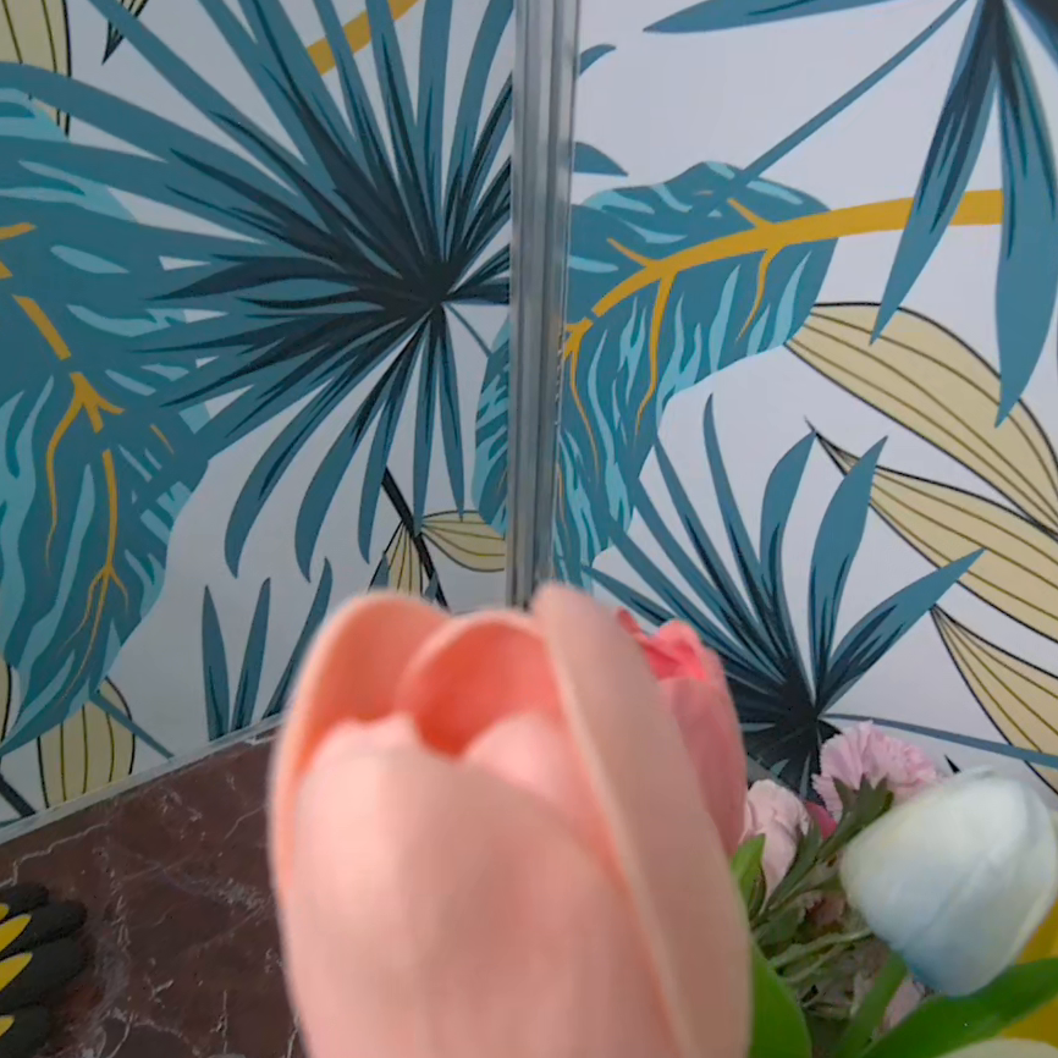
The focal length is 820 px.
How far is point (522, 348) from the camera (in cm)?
69.1
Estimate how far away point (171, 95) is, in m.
0.468
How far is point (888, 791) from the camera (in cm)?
41.4
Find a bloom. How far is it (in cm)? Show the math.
Position in the image: (869, 754)
Edges: (818, 774), (927, 755)
Size in the image = √((927 − 818)² + (774 − 755)²) = 111 px
Real size ≈ 6.1 cm
Distance = focal length × real size ÷ size in the image = 820 × 6.1 ÷ 111 = 45.1 cm
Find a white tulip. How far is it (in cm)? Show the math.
Position in the image: (951, 876)
Edges: (887, 942), (1040, 798)
Size in the image = √((1040 − 887)² + (942 − 798)²) = 210 px
Real size ≈ 4.0 cm
Distance = focal length × real size ÷ size in the image = 820 × 4.0 ÷ 210 = 15.6 cm
